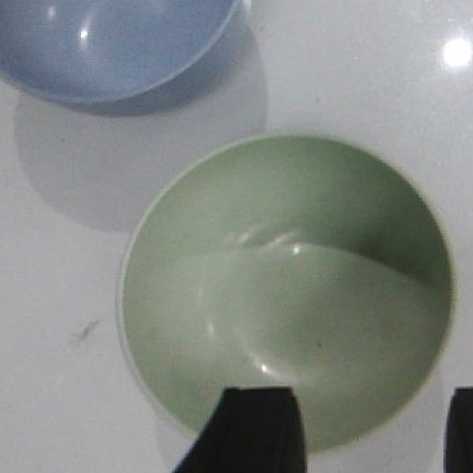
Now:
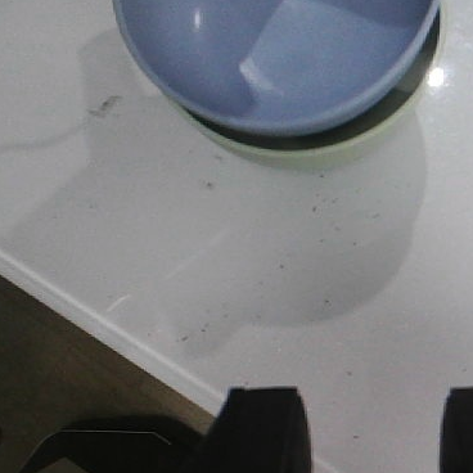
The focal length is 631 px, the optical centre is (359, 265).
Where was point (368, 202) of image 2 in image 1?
[375, 445]
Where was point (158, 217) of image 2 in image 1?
[144, 469]
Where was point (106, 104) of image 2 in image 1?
[86, 331]
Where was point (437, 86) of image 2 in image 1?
hidden
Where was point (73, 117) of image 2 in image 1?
[48, 349]
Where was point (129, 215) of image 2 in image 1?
[112, 467]
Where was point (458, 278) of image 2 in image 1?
out of view
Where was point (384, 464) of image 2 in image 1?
out of view
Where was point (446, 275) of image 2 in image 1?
out of view
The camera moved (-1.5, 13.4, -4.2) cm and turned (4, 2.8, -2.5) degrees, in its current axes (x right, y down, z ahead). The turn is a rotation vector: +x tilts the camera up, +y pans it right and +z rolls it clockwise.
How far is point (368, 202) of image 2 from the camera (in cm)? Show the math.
Match in image 1: (375, 445)
Lens distortion: small
Corrected for the turn = (375, 445) rotated by (-4, -2.8, 2.5) degrees = (335, 494)
Shift in y = 494 - 202 = 292 px
Pixels from centre = 494 - 265 = 229 px
Depth = (focal length · move down - pixels from centre · move ahead) / shift = (631 · 13.4 - 229 · (-4.2)) / 292 = (8455.4 - (-961.8)) / 292 = 9417.2 / 292 = 32.3 cm
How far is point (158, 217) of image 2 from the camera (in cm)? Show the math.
Match in image 1: (144, 469)
Lens distortion: small
Corrected for the turn = (144, 469) rotated by (-4, -2.8, 2.5) degrees = (93, 512)
Shift in y = 512 - 217 = 295 px
Pixels from centre = 512 - 265 = 247 px
Depth = (focal length · move down - pixels from centre · move ahead) / shift = (631 · 13.4 - 247 · (-4.2)) / 295 = (8455.4 - (-1037.4)) / 295 = 9492.8 / 295 = 32.2 cm
